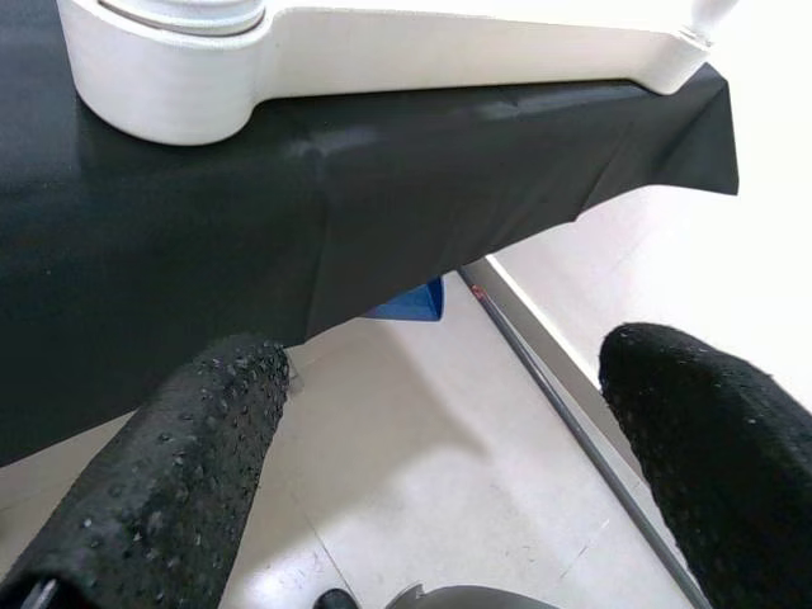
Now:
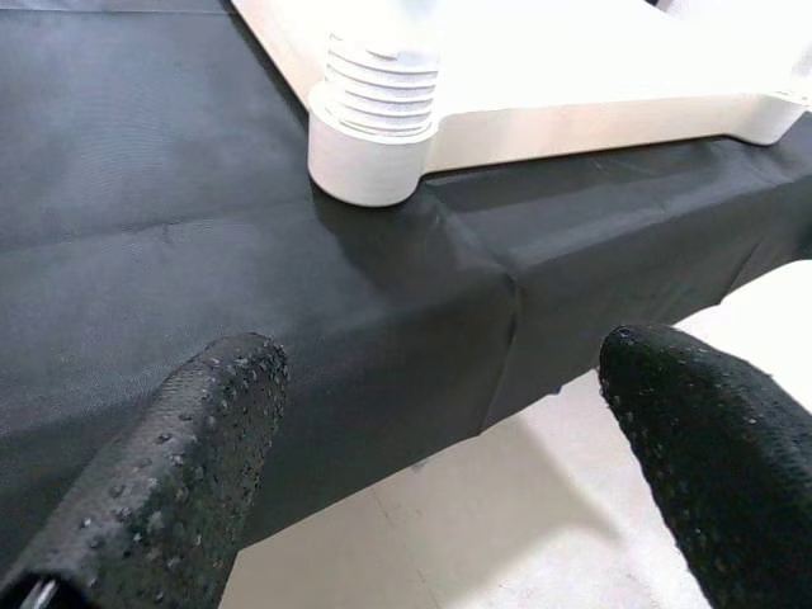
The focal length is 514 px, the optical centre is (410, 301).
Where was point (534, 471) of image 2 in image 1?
[412, 394]
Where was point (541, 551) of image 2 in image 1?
[413, 468]
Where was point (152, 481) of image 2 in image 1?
on the gripper
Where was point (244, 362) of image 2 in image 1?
on the gripper
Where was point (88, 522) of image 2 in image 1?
on the gripper
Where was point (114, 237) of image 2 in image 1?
out of view
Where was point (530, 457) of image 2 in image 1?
[409, 381]
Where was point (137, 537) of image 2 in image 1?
on the gripper
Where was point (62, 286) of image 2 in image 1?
out of view
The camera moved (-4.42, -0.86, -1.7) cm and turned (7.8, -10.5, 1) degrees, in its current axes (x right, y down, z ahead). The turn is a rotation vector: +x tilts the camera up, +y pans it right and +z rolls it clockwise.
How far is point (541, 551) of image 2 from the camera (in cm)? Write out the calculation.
In image 1: (413, 468)
Lens distortion: small
Without the rotation = (413, 468) rotated by (-7.8, 10.5, -1) degrees = (515, 553)
Shift in x = 515 − 541 = -26 px
Pixels from centre = 515 − 410 = 105 px
Depth = (focal length × move right − pixels from centre × move ahead) / shift = (514 × (-4.42) − 105 × (-1.7)) / (-26) = (-2271.88 − (-178.5)) / (-26) = -2093.38 / (-26) = 80.5 cm
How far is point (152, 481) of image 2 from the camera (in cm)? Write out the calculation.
In image 1: it moves with the camera, so can't triangulate
Estimated depth ≈ 5.7 cm
